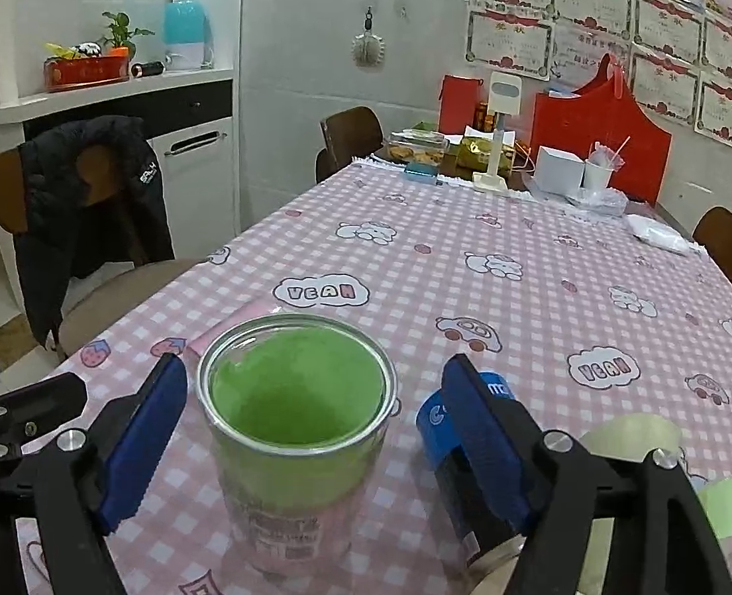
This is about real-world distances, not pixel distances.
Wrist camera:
Prompt: How much distance lies between the point at [90, 141] and the point at [187, 215], point to point?
Response: Just about 626 mm.

Prompt: Compared with the point at [601, 57], is the point at [242, 262] closer to the camera?
Response: Yes

Prompt: What's the length of the vector from the point at [107, 131] to the point at [601, 57]?
Response: It comes to 1398 mm.

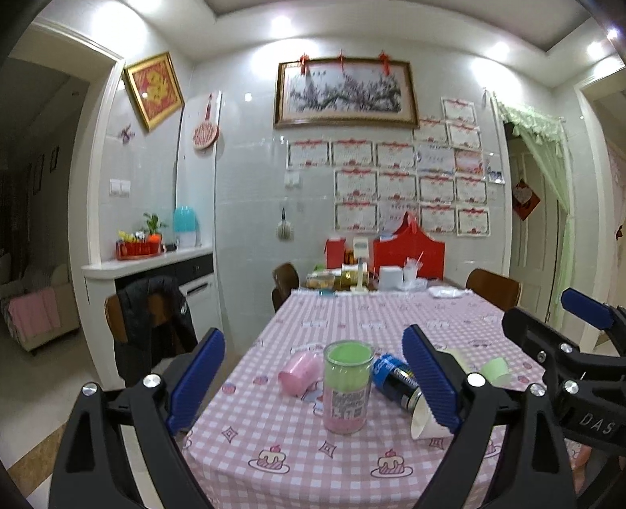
Prompt: How much distance lies between the point at [368, 80] and the point at [466, 153], point to point?
Response: Just about 840 mm.

Prompt: Compared with the point at [274, 344], is the point at [413, 267] closer to the camera?
Response: No

Prompt: What's the length of the vector from the point at [274, 344] to the point at [438, 74]?
Response: It comes to 2014 mm.

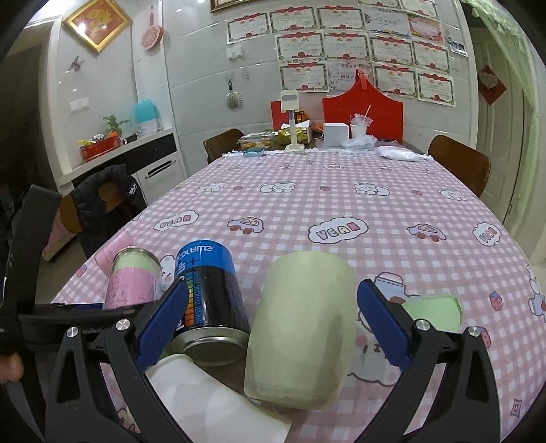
Prompt: How much distance lies between the point at [268, 94] and the point at [231, 208], point to point?
Response: Just about 1010 mm.

Prompt: Compared with the point at [246, 71], is the point at [198, 195] closer to the camera?
Response: Yes

Prompt: What's the length of the vector from the point at [198, 195] to the point at [236, 123]?
Response: It comes to 955 mm.

